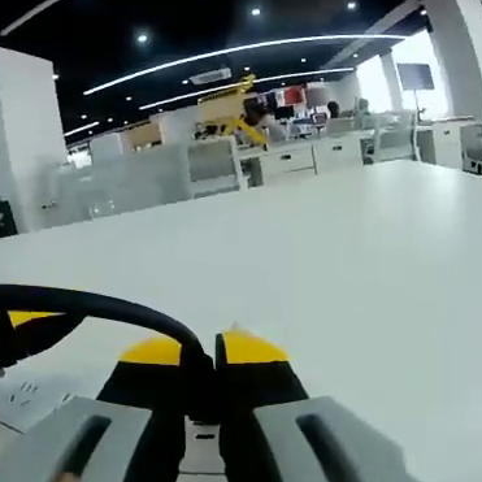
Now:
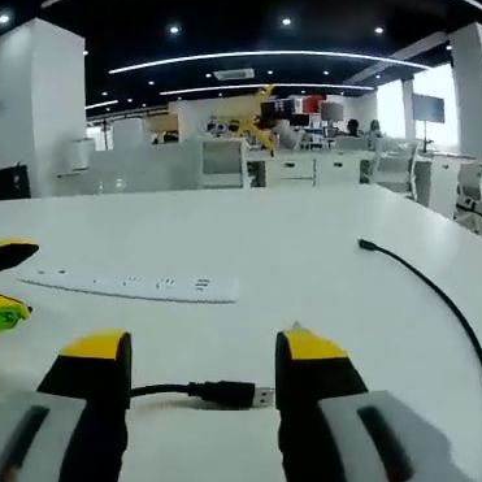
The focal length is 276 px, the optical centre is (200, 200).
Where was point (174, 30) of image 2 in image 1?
[142, 39]
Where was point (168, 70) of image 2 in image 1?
[143, 83]
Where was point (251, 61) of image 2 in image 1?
[226, 60]
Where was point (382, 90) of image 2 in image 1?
[362, 68]
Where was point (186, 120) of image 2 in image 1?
[169, 130]
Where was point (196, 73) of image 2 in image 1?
[173, 81]
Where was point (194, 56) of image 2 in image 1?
[167, 63]
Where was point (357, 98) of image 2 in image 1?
[338, 81]
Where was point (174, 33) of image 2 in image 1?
[143, 42]
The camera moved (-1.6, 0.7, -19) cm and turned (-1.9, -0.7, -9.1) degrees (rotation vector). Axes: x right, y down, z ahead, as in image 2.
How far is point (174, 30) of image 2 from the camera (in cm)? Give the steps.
Match in image 1: (142, 39)
Lens distortion: too large to triangulate
Depth by eye ≈ 378.8 cm
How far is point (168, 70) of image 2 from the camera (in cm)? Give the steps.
Match in image 1: (143, 83)
Lens distortion: too large to triangulate
Depth by eye ≈ 506.1 cm
